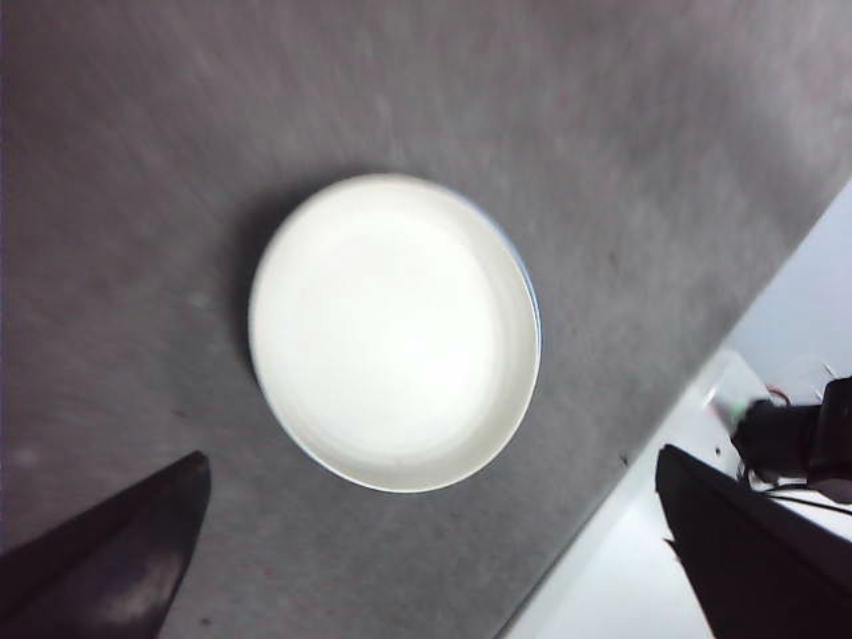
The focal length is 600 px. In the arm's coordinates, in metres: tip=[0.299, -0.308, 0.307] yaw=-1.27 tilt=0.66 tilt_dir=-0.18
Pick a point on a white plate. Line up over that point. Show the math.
White plate: at (394, 332)
Spot straight below the gripper: (284, 458)
Error right in the image ≈ 0.067 m
Error up in the image ≈ 0.084 m
Image right, in the arm's axes = (cos(yaw), sin(yaw)) = (cos(-1.27), sin(-1.27)) = (0.296, -0.955)
Image up, in the arm's axes = (-sin(yaw), cos(yaw)) = (0.955, 0.296)
Move = error right × image right + error up × image up = 0.067 × (0.296, -0.955) + 0.084 × (0.955, 0.296) = (0.100, -0.039) m
Goal = tip + move = (0.299, -0.308) + (0.100, -0.039) = (0.399, -0.347) m
Length of the move = √(0.100² + (-0.039)²) = 0.107 m
Lined up before the move (within 0.02 m)? 0.107 ≥ 0.02, so no
